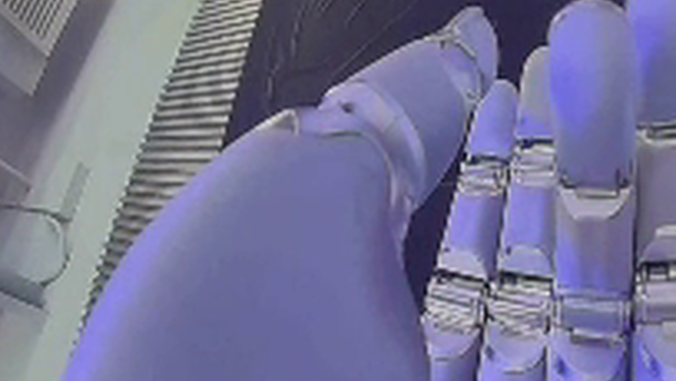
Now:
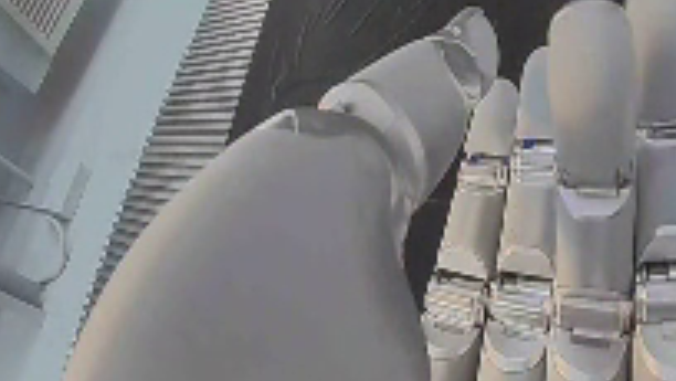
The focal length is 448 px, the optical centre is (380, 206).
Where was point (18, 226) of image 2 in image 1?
[17, 228]
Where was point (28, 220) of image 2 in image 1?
[27, 221]
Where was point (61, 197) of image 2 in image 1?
[60, 196]
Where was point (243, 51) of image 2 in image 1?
[238, 43]
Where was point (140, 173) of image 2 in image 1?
[139, 170]
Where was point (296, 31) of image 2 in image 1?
[291, 21]
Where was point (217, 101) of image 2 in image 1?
[213, 94]
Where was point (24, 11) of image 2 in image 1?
[18, 13]
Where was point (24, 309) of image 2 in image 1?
[26, 310]
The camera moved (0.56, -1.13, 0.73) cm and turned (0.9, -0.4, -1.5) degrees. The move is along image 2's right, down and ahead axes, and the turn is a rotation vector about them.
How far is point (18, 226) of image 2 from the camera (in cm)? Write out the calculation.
In image 1: (17, 228)
Lens distortion: too large to triangulate
Estimated depth ≈ 148.5 cm
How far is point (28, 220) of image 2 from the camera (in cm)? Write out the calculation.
In image 1: (27, 221)
Lens distortion: too large to triangulate
Estimated depth ≈ 147.6 cm
